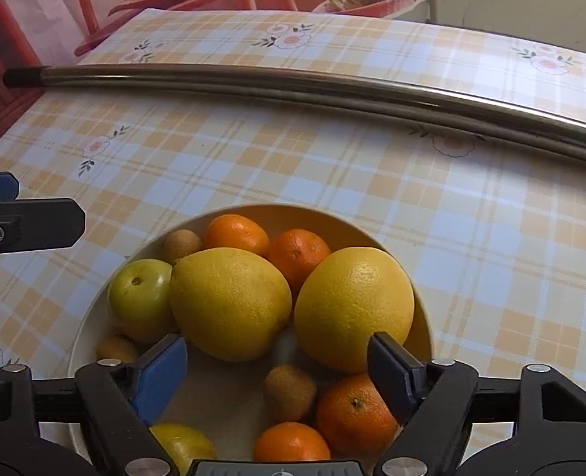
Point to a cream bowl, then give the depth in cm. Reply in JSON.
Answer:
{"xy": [349, 233], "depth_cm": 24.1}

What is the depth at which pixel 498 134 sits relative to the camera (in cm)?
28.6

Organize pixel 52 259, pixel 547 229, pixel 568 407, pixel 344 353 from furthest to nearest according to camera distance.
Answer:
pixel 52 259
pixel 547 229
pixel 344 353
pixel 568 407

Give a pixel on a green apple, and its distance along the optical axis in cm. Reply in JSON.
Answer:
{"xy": [138, 297], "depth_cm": 22.0}

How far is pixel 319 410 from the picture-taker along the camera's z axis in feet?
0.609

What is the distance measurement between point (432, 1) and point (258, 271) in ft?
4.079

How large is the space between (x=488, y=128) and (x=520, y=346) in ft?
0.523

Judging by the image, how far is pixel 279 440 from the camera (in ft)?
0.553

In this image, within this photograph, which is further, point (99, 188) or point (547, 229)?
point (99, 188)

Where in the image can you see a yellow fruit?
[179,443]

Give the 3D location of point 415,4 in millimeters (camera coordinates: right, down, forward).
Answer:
(344, -644, 1055)

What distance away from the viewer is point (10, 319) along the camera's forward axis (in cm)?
28.4

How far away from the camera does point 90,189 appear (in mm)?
353

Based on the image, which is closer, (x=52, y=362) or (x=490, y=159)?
(x=52, y=362)

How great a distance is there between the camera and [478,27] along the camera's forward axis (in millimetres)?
1213

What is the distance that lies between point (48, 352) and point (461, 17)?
1427mm

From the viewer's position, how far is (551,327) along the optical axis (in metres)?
0.209

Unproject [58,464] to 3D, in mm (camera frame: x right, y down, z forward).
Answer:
(-35, 34, 52)

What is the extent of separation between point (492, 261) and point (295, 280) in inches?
4.67

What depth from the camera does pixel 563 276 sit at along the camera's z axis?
22.4 cm
